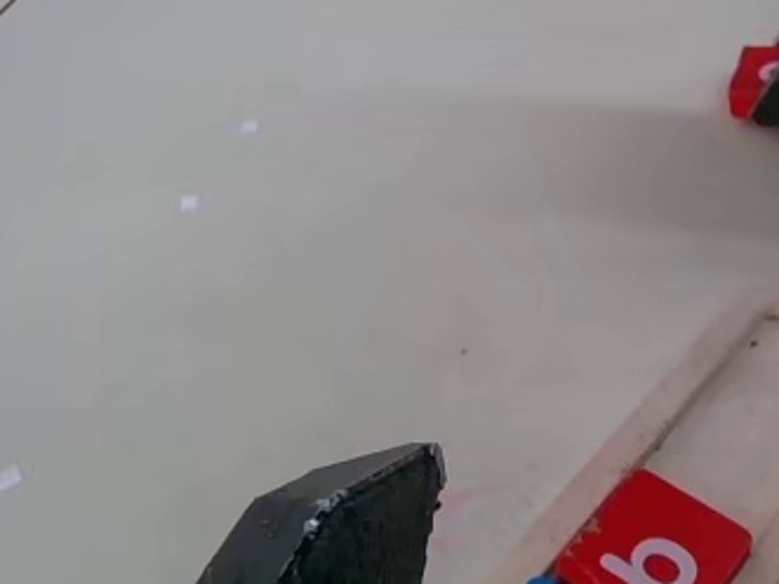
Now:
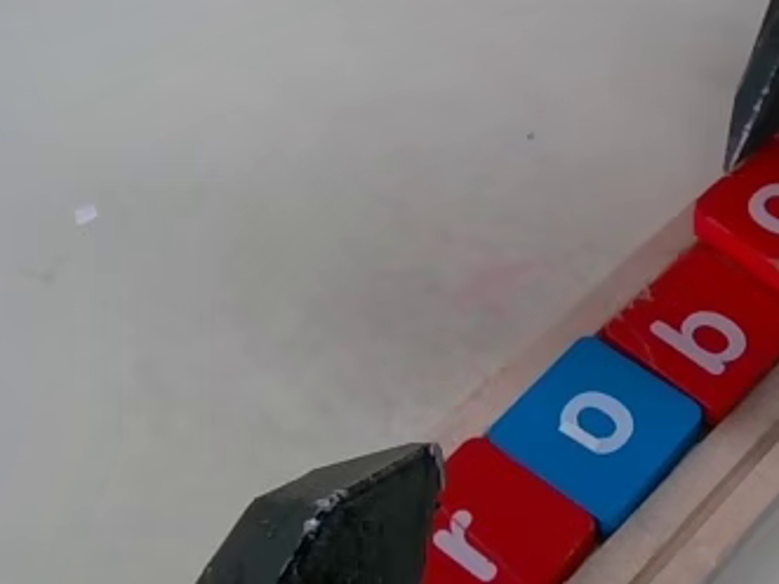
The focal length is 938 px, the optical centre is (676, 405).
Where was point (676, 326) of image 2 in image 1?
[626, 557]
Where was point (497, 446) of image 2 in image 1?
out of view
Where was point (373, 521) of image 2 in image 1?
on the gripper
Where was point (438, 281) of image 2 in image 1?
hidden
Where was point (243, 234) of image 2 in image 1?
[176, 487]
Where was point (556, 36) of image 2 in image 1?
[482, 243]
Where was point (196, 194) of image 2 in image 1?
[124, 447]
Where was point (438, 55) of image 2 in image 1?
[365, 273]
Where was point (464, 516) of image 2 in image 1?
out of view
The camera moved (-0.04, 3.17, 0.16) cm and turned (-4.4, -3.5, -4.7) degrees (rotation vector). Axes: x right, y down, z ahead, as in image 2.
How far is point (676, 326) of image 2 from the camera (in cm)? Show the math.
In image 1: (626, 557)
Lens distortion: small
Corrected for the turn = (626, 557) rotated by (4.4, 3.5, 4.7) degrees = (674, 481)
Parallax in y = 481 - 326 = 155 px
Pixels from centre = 481 - 405 = 76 px
Depth = (focal length * move down - pixels from centre * move ahead) / parallax = (938 * 3.17 - 76 * 0.16) / 155 = (2973.46 - 12.16) / 155 = 2961.3 / 155 = 19.1 cm
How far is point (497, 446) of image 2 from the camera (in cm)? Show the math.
In image 1: out of view, so can't triangulate
Estimated depth ≈ 17.3 cm
